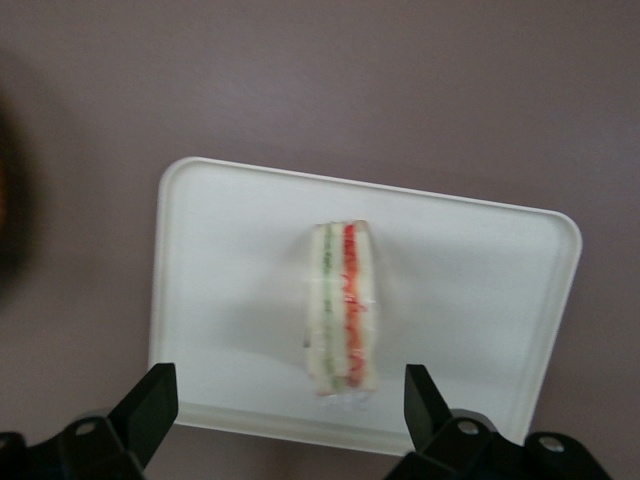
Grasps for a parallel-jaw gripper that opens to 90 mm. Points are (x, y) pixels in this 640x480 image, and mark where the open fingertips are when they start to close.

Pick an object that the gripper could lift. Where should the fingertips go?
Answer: [[300, 327], [381, 319]]

